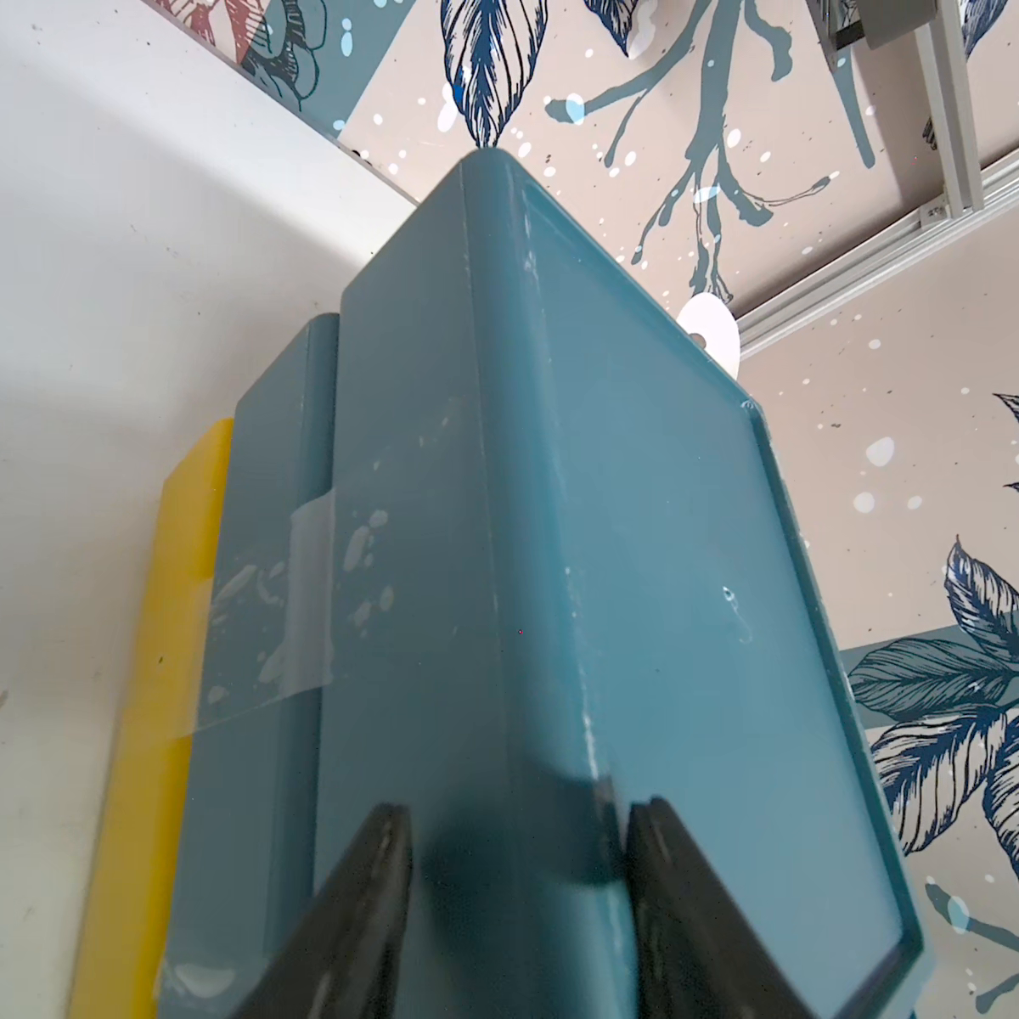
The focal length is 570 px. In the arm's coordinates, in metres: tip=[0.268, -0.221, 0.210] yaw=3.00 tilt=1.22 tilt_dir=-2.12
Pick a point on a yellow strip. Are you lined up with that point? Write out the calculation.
Yellow strip: at (136, 854)
Spot straight below the gripper: (520, 821)
Offset right in the picture ≈ -0.009 m
Offset up in the picture ≈ 0.000 m
Picture right, in the arm's axes = (cos(yaw), sin(yaw)) = (cos(3.00), sin(3.00)) = (-0.990, 0.141)
Picture up, in the arm's axes = (-sin(yaw), cos(yaw)) = (-0.141, -0.990)
Move = offset right * picture right + offset up * picture up = -0.009 * (-0.990, 0.141) + 0.000 * (-0.141, -0.990) = (0.009, -0.001) m
Goal = tip + move = (0.268, -0.221) + (0.009, -0.001) = (0.277, -0.222) m
Length of the move = sqrt(0.009^2 + (-0.001)^2) = 0.009 m
Lined up (within 0.02 m)? 0.009 < 0.02, so yes
